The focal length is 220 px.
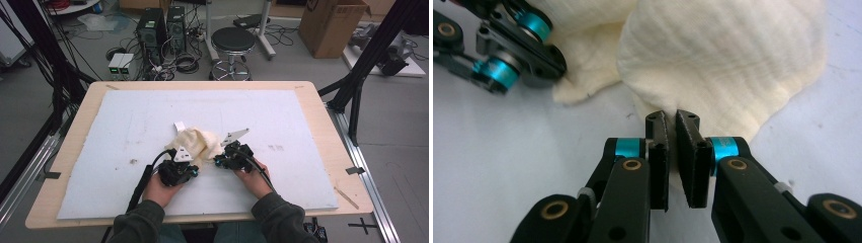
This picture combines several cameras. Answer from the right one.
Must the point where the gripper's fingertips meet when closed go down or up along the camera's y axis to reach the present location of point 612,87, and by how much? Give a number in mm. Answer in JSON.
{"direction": "up", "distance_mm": 26}

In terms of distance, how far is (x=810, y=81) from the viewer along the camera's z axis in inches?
4.65

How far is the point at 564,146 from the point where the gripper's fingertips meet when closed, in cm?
5.4

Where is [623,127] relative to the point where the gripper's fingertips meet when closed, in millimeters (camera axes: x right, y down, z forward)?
(-21, -3, 5)

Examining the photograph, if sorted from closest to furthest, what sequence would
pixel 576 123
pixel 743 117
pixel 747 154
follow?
pixel 747 154 < pixel 743 117 < pixel 576 123

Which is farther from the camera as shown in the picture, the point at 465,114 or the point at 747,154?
the point at 465,114

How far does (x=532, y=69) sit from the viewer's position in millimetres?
113

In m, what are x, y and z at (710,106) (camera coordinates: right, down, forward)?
(0.029, -0.007, 0.100)

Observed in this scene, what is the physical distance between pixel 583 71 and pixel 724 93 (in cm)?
8.1

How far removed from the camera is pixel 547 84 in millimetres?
131

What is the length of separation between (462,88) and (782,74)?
0.185m

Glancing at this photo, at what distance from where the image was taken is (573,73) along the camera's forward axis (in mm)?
134

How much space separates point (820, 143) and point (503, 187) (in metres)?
0.159

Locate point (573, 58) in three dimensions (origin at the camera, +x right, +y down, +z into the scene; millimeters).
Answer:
(-43, -37, 130)

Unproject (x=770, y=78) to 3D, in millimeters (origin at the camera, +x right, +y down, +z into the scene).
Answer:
(57, -20, 101)

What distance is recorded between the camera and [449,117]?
0.428ft

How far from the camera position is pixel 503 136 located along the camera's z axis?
0.122 m

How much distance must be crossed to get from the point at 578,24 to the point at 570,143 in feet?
0.214

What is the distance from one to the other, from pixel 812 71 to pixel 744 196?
97mm

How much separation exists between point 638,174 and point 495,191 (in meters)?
0.090

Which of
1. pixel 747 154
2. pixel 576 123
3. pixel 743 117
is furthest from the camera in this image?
pixel 576 123

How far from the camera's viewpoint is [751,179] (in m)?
0.060

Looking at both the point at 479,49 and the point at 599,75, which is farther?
the point at 599,75

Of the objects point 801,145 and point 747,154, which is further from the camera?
point 801,145

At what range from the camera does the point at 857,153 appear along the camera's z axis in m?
0.104

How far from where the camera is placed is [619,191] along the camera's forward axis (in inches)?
2.22

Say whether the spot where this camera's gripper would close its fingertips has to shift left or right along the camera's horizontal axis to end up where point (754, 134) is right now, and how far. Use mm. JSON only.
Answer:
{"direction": "right", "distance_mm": 40}
